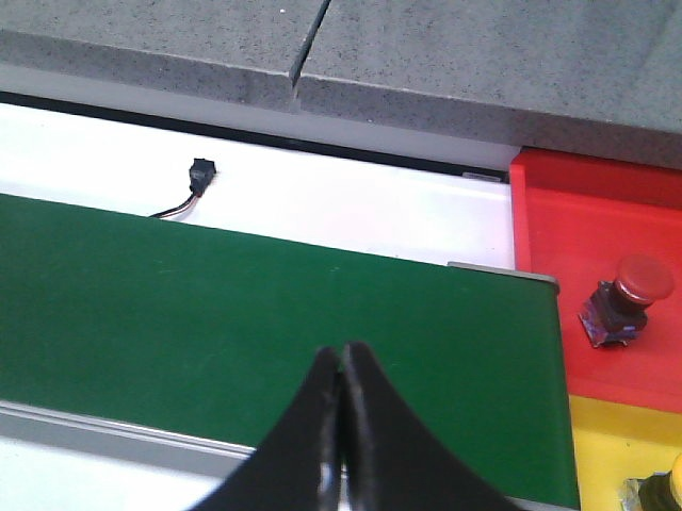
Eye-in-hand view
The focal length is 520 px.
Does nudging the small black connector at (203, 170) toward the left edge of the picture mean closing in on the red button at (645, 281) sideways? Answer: No
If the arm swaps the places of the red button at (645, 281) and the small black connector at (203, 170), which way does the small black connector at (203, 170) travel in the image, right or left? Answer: Right
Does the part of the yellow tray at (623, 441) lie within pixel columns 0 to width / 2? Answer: No
